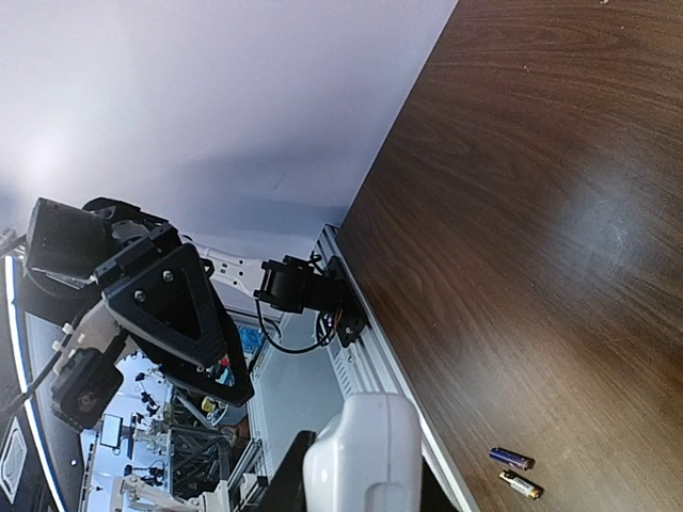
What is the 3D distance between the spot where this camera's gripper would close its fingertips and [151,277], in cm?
15.6

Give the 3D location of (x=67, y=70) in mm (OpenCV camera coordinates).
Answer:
(-530, -348, 484)

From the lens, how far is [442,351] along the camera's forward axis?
39.7 centimetres

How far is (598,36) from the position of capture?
0.933 feet

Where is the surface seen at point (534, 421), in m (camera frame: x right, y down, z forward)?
(0.166, 0.148, 0.267)

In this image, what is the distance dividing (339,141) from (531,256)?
0.48 m

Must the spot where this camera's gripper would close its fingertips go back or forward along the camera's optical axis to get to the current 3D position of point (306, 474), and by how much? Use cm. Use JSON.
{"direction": "back", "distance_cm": 2.3}

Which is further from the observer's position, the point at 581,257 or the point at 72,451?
the point at 72,451

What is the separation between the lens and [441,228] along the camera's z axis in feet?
1.52

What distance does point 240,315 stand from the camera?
854 mm

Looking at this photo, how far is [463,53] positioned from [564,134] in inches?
11.12

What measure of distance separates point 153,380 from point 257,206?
150.76 inches

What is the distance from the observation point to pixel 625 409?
0.20 metres

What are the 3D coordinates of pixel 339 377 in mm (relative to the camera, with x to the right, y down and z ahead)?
(-11, 202, 572)

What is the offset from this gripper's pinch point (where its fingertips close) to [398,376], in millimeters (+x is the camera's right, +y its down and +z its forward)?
(66, 104, 359)

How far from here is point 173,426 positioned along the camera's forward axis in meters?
2.98

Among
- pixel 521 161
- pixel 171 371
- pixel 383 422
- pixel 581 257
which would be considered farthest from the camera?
pixel 521 161

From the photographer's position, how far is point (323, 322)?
0.67m

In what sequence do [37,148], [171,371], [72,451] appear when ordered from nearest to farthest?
[171,371] → [37,148] → [72,451]

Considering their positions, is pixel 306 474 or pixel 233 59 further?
pixel 233 59

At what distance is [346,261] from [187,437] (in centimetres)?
345.4

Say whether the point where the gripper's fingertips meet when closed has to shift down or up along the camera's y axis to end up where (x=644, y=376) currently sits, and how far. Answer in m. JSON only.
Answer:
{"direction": "down", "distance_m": 0.036}

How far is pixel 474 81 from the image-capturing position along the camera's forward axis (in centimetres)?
47.3

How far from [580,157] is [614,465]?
277 mm

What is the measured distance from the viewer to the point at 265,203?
2.402 ft

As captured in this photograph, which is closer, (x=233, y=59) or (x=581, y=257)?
(x=581, y=257)

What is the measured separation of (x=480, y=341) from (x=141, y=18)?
2.423 ft
